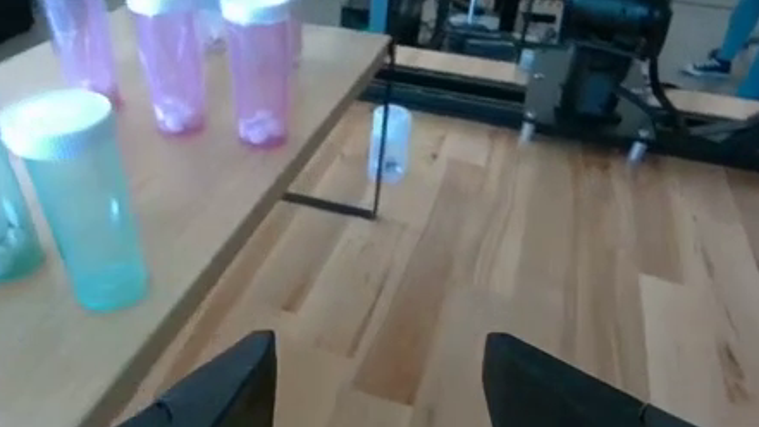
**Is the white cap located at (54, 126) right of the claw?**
Nope

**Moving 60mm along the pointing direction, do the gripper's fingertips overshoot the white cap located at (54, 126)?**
Yep

